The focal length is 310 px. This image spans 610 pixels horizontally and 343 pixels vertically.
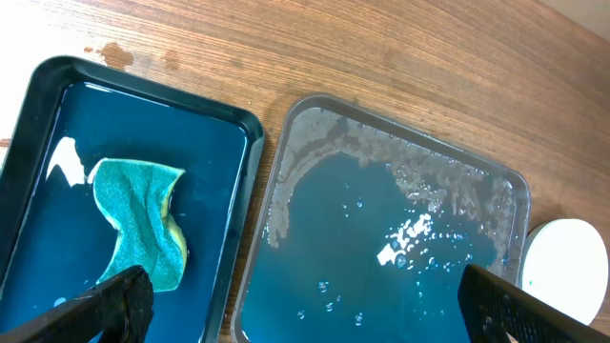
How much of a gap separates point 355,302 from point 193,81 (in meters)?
0.308

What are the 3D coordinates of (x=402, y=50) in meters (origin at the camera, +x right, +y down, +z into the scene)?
(0.127, -0.160, 0.405)

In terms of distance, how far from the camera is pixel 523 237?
0.463 m

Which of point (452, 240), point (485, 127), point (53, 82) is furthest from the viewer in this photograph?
point (485, 127)

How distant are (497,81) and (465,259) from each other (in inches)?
10.71

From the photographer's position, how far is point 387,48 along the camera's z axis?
0.396 m

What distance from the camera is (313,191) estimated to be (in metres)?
0.353

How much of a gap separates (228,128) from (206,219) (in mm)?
95

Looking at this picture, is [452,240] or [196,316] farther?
[452,240]

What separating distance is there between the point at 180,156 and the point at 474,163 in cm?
38.7

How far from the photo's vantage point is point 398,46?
0.403 metres

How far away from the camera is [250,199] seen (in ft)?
1.074

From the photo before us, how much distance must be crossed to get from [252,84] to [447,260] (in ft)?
1.127

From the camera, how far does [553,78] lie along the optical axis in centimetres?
51.5

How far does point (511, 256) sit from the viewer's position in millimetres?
466

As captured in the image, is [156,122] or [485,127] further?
[485,127]

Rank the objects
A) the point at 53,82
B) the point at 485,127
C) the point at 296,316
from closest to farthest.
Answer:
1. the point at 53,82
2. the point at 296,316
3. the point at 485,127

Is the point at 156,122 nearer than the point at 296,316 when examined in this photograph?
Yes

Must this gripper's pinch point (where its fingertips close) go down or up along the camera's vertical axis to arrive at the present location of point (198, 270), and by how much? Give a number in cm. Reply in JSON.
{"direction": "down", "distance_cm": 6.3}

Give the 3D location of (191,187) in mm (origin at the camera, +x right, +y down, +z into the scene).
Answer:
(-114, 14, 306)

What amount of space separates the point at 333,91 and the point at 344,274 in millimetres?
217

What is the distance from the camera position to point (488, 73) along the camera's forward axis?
461 mm

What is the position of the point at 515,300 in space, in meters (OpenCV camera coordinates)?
(0.049, 0.030, 0.072)

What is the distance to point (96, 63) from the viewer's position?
10.04 inches

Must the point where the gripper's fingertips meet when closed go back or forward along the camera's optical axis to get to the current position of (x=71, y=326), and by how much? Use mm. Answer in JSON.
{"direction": "back", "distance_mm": 33}

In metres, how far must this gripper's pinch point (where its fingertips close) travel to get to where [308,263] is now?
0.263

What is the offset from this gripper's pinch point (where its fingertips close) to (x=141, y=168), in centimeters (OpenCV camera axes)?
(-14.0, -3.8, 16.8)
